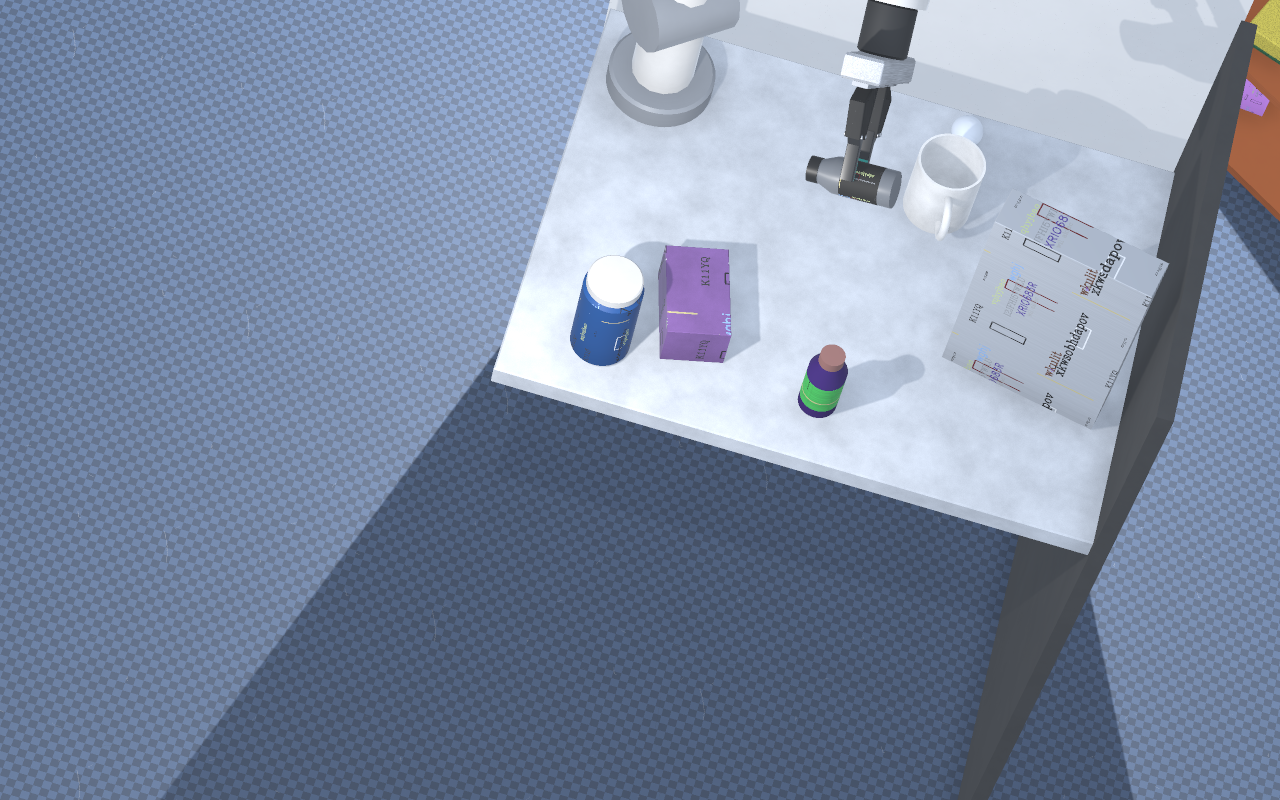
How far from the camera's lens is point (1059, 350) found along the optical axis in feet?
15.867

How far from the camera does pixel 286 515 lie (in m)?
5.671

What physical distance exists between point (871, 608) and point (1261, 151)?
3.386ft

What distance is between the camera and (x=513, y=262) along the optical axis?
19.494ft

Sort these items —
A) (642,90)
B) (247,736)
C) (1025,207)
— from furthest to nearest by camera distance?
1. (247,736)
2. (642,90)
3. (1025,207)

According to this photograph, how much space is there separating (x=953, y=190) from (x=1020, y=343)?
0.225 meters

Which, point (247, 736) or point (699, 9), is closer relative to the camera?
point (699, 9)

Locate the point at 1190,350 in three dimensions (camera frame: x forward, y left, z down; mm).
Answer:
(6032, -804, -72)

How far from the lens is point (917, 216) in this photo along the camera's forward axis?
5.032 metres

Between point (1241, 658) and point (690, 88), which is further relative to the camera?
point (1241, 658)

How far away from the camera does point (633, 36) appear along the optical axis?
16.706 ft

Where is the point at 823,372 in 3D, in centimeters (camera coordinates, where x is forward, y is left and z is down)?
(481.4, -21.4, -3.2)

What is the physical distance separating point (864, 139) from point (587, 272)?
0.385m

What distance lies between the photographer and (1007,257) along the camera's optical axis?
15.568 ft

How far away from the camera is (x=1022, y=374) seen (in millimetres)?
4906

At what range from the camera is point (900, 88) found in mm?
5323

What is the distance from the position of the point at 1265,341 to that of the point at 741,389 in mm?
1420
